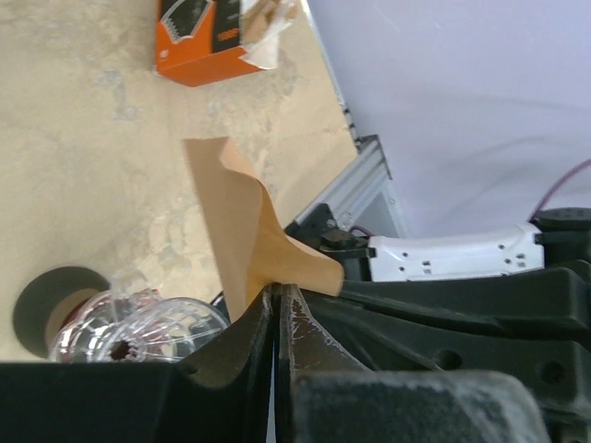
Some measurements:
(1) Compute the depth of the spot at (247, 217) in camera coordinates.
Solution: 0.153 meters
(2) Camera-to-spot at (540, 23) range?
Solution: 0.504 meters
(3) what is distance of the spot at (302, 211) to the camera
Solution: 0.635 meters
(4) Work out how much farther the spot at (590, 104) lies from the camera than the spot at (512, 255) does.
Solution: 0.087 meters
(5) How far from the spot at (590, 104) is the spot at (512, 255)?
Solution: 0.267 meters
